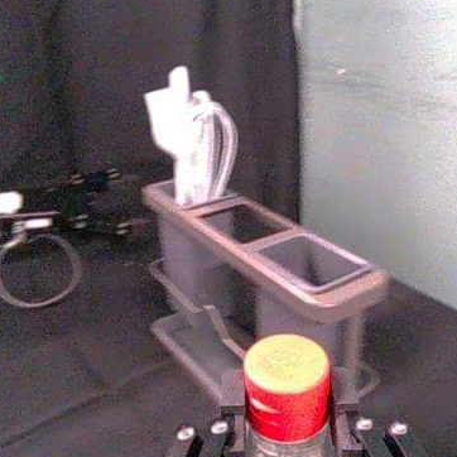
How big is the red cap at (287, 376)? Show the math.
Physical size ~ 3.0 cm
Endpoints: (287, 335), (287, 441)
Apparent size = 441 - 335 = 106 px
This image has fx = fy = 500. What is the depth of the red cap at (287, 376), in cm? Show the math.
Distance = focal length * physical size / apparent size = 500 * 3.0 / 106 = 14.2 cm
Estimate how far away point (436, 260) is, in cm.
90.3
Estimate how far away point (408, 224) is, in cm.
93.1
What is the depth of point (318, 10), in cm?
96.8
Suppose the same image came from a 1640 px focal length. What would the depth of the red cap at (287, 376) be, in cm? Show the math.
Distance = focal length * physical size / apparent size = 1640 * 3.0 / 106 = 46.4 cm
